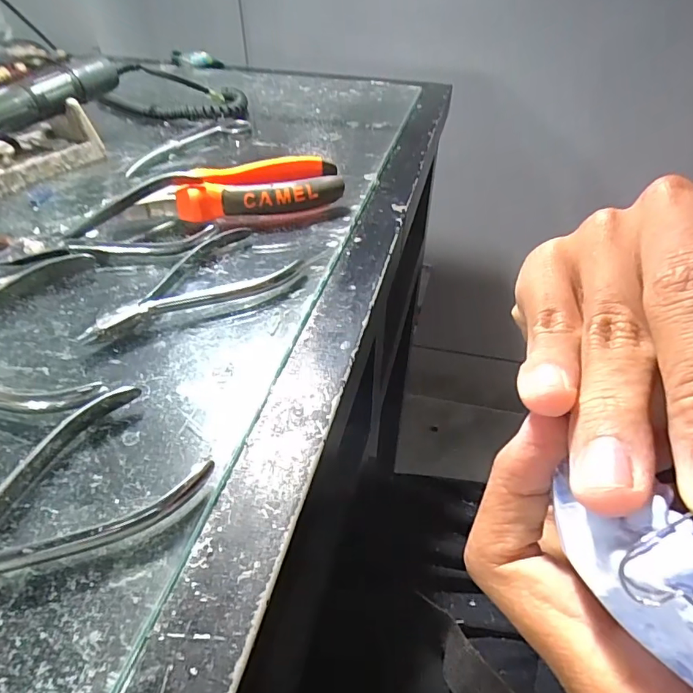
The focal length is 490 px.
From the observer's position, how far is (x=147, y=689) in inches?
5.65

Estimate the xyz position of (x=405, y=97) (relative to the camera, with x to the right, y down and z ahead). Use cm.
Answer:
(6.3, -26.8, 52.8)

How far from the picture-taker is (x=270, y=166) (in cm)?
34.7

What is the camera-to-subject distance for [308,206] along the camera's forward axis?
1.072ft

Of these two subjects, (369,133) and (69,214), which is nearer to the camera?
(69,214)

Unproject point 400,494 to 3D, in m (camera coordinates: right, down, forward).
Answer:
(0.042, 0.118, 0.389)

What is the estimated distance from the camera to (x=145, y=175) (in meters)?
0.386

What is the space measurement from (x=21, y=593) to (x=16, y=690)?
0.028 m

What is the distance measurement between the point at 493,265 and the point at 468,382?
12.11 inches

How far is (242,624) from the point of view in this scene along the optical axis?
157 millimetres

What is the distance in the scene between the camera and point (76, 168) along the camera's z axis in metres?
0.391

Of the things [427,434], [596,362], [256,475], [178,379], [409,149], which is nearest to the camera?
[596,362]

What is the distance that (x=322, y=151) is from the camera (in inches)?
16.79

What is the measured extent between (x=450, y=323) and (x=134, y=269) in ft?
2.750

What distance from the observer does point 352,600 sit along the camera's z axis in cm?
31.4

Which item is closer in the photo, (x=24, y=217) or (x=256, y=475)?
(x=256, y=475)

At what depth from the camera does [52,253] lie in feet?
0.947

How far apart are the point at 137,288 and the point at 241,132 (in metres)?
0.236

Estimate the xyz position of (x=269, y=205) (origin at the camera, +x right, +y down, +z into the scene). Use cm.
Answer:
(-5.0, -9.2, 31.9)

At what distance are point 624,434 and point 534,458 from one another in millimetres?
22

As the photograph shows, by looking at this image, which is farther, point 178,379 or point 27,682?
point 178,379

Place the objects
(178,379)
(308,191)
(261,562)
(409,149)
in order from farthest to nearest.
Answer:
(409,149) → (308,191) → (178,379) → (261,562)

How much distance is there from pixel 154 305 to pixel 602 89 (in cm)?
81.7
